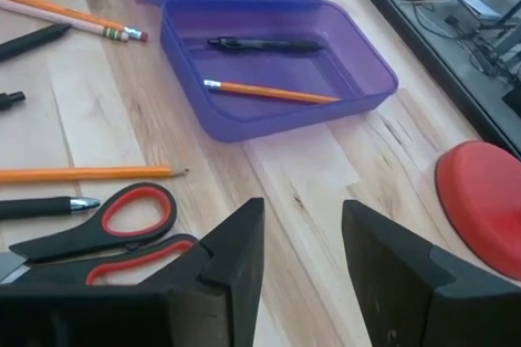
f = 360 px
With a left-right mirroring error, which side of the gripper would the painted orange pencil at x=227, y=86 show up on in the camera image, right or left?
right
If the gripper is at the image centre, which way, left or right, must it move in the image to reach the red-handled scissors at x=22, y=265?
left
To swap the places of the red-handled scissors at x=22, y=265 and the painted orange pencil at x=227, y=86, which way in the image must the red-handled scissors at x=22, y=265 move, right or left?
right
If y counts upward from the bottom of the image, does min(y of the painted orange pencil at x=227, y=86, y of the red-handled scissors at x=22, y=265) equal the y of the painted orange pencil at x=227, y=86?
no
